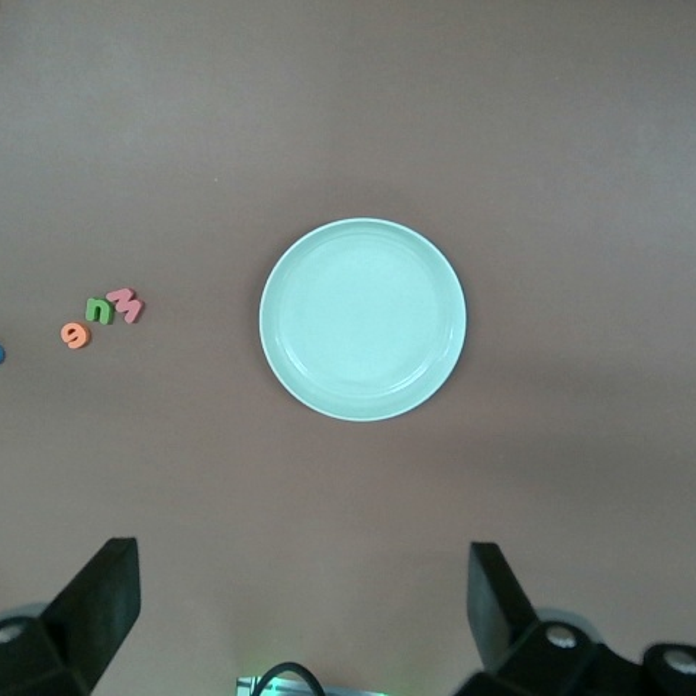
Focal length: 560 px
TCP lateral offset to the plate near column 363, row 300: Right 3 cm.
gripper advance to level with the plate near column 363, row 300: 40 cm.
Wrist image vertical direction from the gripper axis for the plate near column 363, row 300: Up.
